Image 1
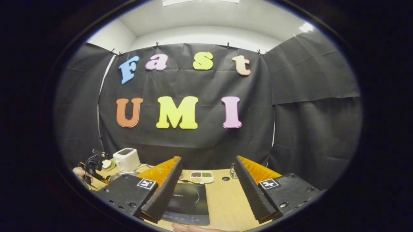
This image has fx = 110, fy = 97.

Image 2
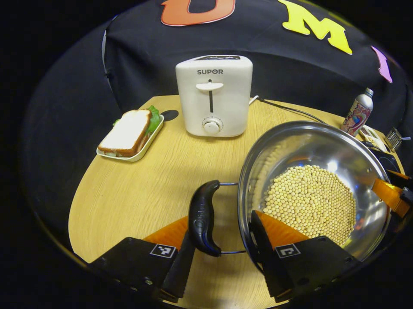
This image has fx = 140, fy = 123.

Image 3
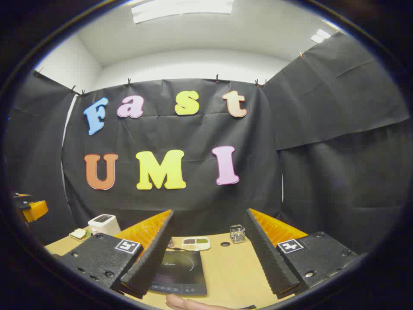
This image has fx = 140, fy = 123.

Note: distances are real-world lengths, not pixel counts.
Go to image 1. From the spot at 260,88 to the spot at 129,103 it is 1.287 meters.
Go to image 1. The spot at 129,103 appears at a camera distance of 0.751 meters.
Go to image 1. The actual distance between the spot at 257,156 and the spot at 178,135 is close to 0.782 meters.
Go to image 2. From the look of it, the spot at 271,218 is 0.109 meters from the camera.
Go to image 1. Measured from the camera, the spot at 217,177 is 0.609 meters away.
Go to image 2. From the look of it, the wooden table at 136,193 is 0.189 meters from the camera.
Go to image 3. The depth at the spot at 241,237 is 0.618 meters.
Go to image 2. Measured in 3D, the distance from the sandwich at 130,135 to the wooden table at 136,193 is 0.121 meters.
